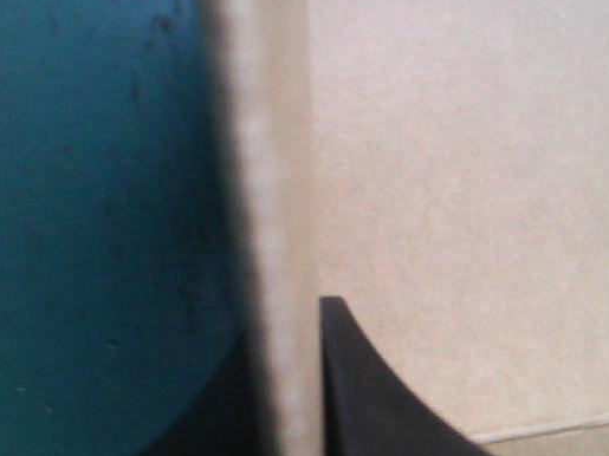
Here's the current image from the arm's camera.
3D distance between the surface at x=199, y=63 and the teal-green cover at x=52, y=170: 2.0 inches
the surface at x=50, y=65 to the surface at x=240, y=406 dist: 4.4 inches
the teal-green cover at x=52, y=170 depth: 6.3 inches
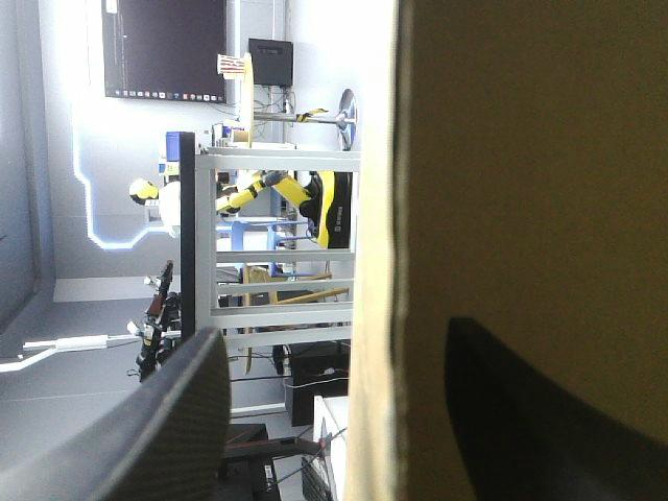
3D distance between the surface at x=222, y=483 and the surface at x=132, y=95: 185.3 inches
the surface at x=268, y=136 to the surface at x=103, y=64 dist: 71.2 inches
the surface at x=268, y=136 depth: 217.3 inches
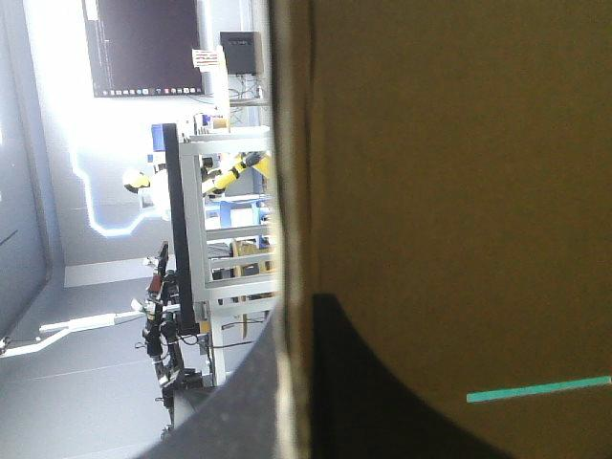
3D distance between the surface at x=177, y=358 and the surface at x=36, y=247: 161.3 inches
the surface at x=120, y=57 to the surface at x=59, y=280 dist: 105.1 inches
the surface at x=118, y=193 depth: 222.2 inches
